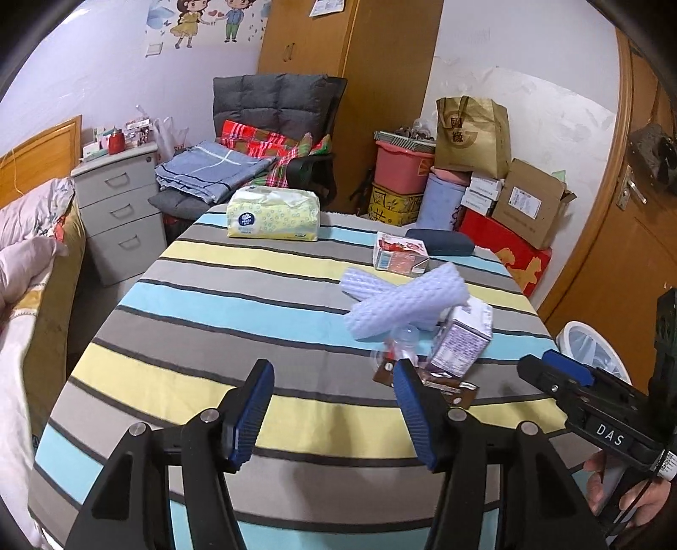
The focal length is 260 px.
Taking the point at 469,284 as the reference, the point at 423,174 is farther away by 59.7 cm.
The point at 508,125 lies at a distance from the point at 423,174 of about 43.6 cm.
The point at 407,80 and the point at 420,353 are 118.5 cm apart.
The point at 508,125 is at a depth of 65.6 cm.
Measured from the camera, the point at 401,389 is 10.4 cm away.
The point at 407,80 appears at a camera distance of 81.3 cm.
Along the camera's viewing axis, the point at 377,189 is 104.6 cm out.
